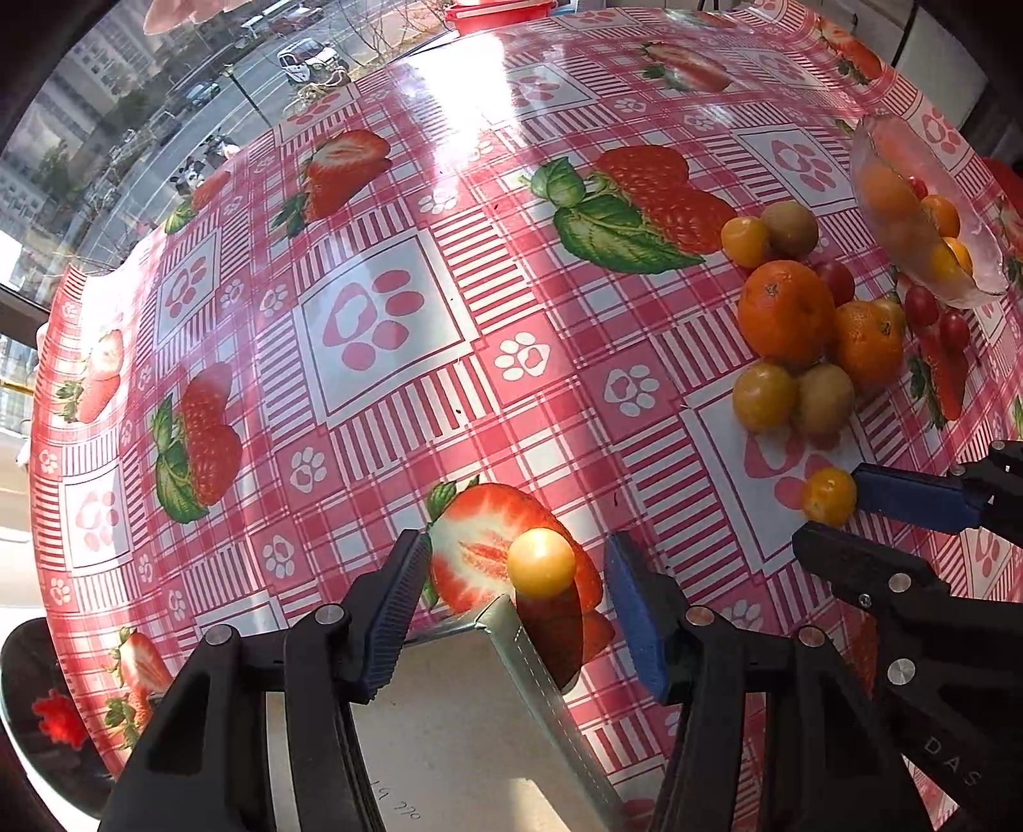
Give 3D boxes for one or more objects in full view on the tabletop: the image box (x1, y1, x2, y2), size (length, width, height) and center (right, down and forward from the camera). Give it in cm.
1. brown kiwi fruit: [792, 364, 855, 437]; [2.5, 2.4, 2.3]; [11.1, -0.6, 11.2] cm

